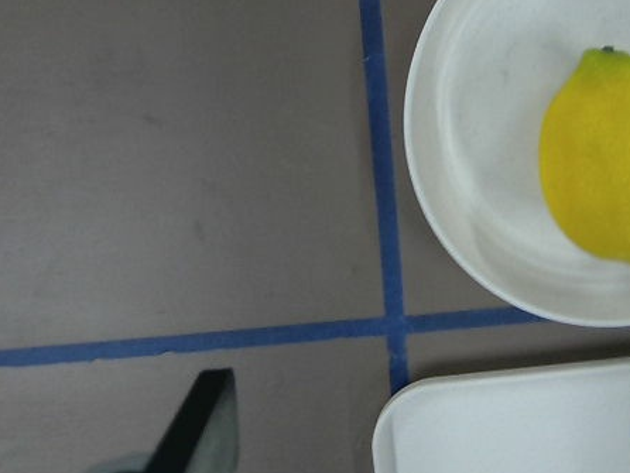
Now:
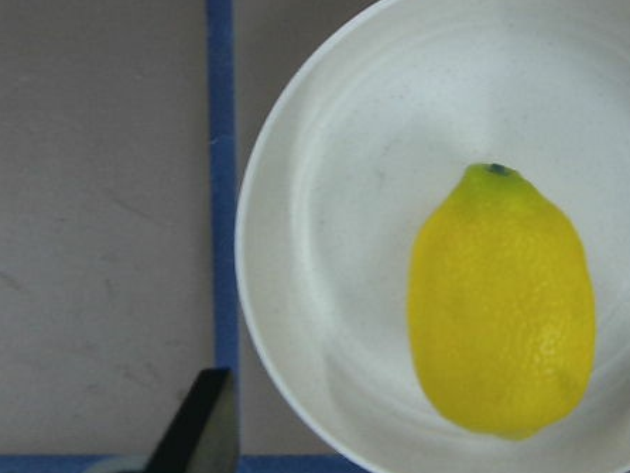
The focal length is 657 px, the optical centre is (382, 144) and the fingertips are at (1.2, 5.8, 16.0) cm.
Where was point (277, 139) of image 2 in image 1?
[430, 47]
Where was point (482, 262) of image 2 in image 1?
[611, 115]
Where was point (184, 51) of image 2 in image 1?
out of view
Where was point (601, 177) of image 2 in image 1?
out of view
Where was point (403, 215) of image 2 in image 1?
[524, 105]
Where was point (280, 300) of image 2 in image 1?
[435, 181]
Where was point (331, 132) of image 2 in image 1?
[463, 41]
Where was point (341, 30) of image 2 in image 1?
out of view
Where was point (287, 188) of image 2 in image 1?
[433, 90]
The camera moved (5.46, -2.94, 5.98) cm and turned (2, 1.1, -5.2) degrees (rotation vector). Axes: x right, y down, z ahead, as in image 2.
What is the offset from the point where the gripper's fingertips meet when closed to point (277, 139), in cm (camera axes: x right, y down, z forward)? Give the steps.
In image 1: (430, 47)
Lens distortion: small
Corrected for the turn = (430, 47) rotated by (-2, -1.1, 5.2) degrees = (425, 75)
Parallax in x = 425 - 277 = 148 px
Pixels from centre = 425 - 382 = 43 px
Depth = (focal length · move right - pixels from centre · move ahead) / parallax = (657 · 5.46 - 43 · 5.98) / 148 = (3587.22 - 257.14) / 148 = 3330.08 / 148 = 22.5 cm
Right of the camera = (x - centre x) · depth / focal length = (277 - 382) · 22.5 / 657 = -3.6 cm
Down from the camera = (y - centre y) · depth / focal length = (139 - 144) · 22.5 / 657 = -0.2 cm
Offset = (right, down, depth) - fingertips = (-3.6, -0.2, 22.5) - (1.2, 5.8, 16.0) = (-4.8, -6.0, 6.5) cm
Between the fingers? no
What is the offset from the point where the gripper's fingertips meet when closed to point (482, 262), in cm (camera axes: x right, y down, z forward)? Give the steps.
In image 1: (611, 115)
Lens distortion: small
Corrected for the turn = (611, 115) rotated by (-2, -1.1, 5.2) degrees = (598, 158)
Parallax in x = 598 - 482 = 116 px
Pixels from centre = 598 - 382 = 216 px
Depth = (focal length · move right - pixels from centre · move ahead) / parallax = (657 · 5.46 - 216 · 5.98) / 116 = (3587.22 - 1291.68) / 116 = 2295.54 / 116 = 19.8 cm
Right of the camera = (x - centre x) · depth / focal length = (482 - 382) · 19.8 / 657 = 3.0 cm
Down from the camera = (y - centre y) · depth / focal length = (262 - 144) · 19.8 / 657 = 3.6 cm
Offset = (right, down, depth) - fingertips = (3.0, 3.6, 19.8) - (1.2, 5.8, 16.0) = (1.8, -2.2, 3.8) cm
Between the fingers? no
